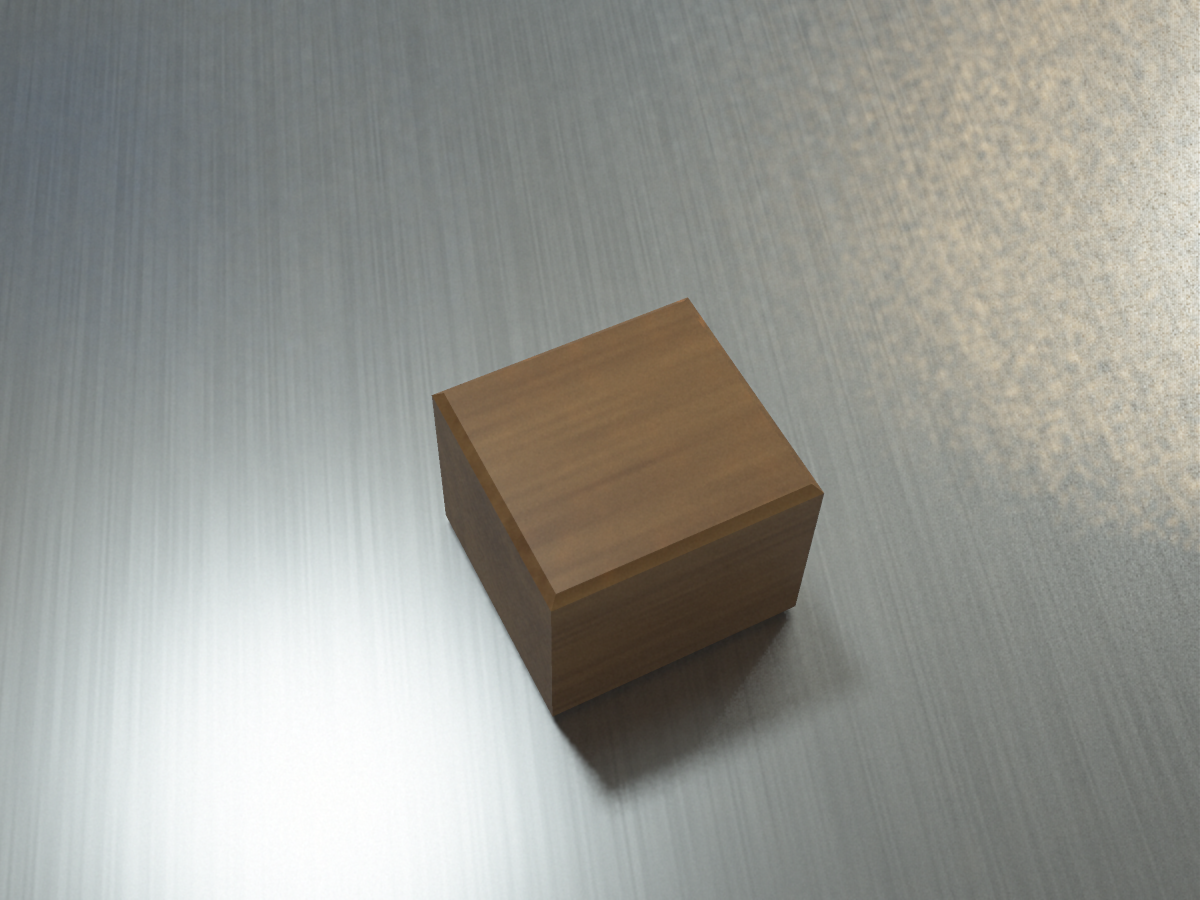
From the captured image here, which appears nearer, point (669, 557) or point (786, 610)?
point (669, 557)

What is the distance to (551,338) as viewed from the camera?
0.858 feet

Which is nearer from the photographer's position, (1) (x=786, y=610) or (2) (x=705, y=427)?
(2) (x=705, y=427)

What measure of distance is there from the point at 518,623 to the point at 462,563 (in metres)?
0.022

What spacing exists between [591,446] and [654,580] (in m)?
0.020

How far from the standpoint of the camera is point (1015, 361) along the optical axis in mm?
261

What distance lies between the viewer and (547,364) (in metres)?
0.216

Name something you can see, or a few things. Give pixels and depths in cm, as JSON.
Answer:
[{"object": "block", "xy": [624, 501], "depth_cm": 20.3}]

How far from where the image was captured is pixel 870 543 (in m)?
0.240

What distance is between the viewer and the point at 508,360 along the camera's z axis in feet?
0.848

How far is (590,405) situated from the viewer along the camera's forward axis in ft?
0.694

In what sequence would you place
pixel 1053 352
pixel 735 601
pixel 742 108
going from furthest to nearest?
1. pixel 742 108
2. pixel 1053 352
3. pixel 735 601

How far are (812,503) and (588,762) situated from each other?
49mm

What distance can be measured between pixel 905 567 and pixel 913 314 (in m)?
0.051

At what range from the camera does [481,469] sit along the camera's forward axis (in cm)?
20.6

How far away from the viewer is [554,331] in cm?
26.2

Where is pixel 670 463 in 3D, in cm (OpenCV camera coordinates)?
(0.9, 0.2, 20.6)

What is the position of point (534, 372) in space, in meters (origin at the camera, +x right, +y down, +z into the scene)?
(-0.009, -0.011, 0.215)
